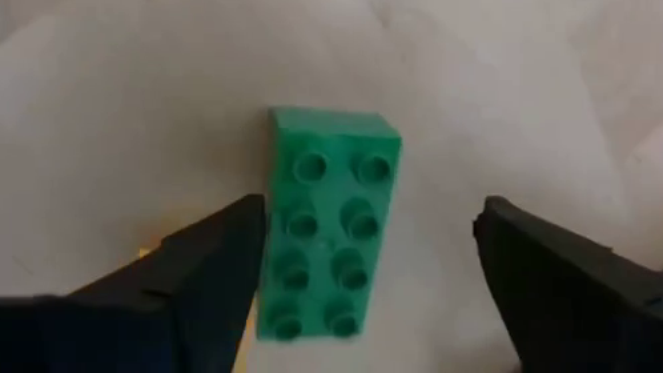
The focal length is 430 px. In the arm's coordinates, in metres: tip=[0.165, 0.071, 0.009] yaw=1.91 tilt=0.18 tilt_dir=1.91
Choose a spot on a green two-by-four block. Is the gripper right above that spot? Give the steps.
Green two-by-four block: at (329, 241)
Where the gripper would land: (374, 208)
Error right in the image ≈ -0.012 m
Error up in the image ≈ -0.006 m
Image right, in the arm's axes = (cos(yaw), sin(yaw)) = (cos(1.91), sin(1.91)) = (-0.333, 0.943)
Image up, in the arm's axes = (-sin(yaw), cos(yaw)) = (-0.943, -0.333)
Move = error right × image right + error up × image up = -0.012 × (-0.333, 0.943) + (-0.006) × (-0.943, -0.333) = (0.010, -0.009) m
Target = tip + move = (0.165, 0.071) + (0.010, -0.009) = (0.175, 0.062) m
Length of the move = √(0.010² + (-0.009)²) = 0.013 m
Lined up (within 0.02 m)? 0.013 < 0.02, so yes
